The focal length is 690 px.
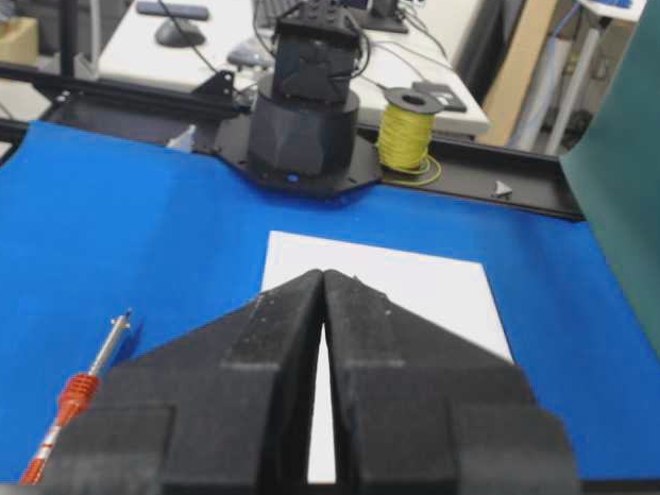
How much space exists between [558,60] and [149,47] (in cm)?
172.9

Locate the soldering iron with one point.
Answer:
(84, 391)

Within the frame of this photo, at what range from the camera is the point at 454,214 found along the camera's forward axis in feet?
2.580

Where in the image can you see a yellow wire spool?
(408, 132)

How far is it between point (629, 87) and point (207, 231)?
1.502ft

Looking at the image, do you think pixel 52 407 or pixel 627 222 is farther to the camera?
pixel 627 222

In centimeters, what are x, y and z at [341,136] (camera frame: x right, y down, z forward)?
(1.2, -11.7, 72.9)

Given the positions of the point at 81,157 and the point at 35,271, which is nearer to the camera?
the point at 35,271

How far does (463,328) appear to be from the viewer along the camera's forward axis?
59.5cm

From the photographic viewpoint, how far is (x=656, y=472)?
1.620 feet

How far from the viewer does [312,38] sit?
0.654m

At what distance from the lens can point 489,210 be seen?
0.808m

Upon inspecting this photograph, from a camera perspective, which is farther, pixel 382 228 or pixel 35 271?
pixel 382 228

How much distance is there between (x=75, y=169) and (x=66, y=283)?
0.674 feet

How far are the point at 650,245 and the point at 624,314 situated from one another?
7.1cm

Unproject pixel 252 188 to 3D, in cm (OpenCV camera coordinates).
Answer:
(-8.5, -6.5, 75.8)

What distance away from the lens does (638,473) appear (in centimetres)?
49.2

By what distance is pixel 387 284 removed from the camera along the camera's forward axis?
25.10 inches

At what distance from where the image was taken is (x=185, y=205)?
2.307ft
